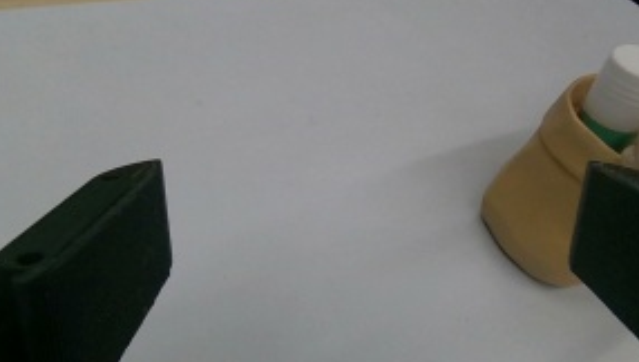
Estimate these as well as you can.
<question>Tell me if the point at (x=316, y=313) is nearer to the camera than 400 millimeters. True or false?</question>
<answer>true</answer>
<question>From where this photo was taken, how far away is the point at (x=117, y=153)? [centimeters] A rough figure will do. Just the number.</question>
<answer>24</answer>
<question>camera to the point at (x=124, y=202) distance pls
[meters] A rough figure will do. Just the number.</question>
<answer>0.08</answer>
